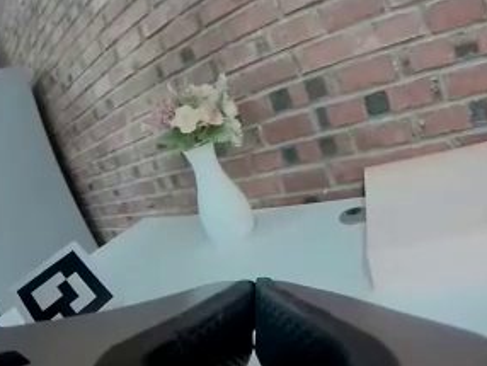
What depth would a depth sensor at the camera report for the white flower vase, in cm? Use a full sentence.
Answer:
From the viewpoint of this photo, the white flower vase is 48.9 cm away.
